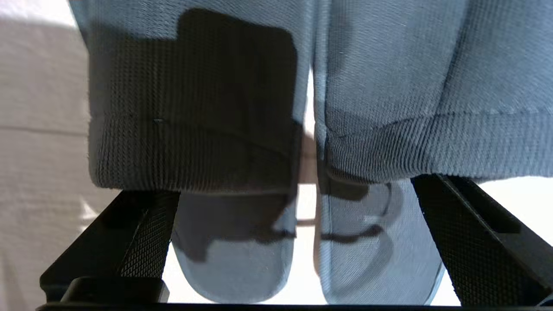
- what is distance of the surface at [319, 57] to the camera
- The surface at [319, 57] sits about 0.119 m away.
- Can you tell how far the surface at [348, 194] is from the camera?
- Looks like 0.152 m.
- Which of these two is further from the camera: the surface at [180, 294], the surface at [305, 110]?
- Looks like the surface at [180, 294].
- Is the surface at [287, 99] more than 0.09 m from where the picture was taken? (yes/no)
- yes
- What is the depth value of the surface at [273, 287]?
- The camera is 0.195 m from the surface at [273, 287].
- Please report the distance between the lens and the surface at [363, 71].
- I'd say 0.110 m.
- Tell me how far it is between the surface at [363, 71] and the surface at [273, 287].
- Around 0.156 m, point to point.
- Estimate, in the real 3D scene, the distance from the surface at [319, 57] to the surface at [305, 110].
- ~0.025 m
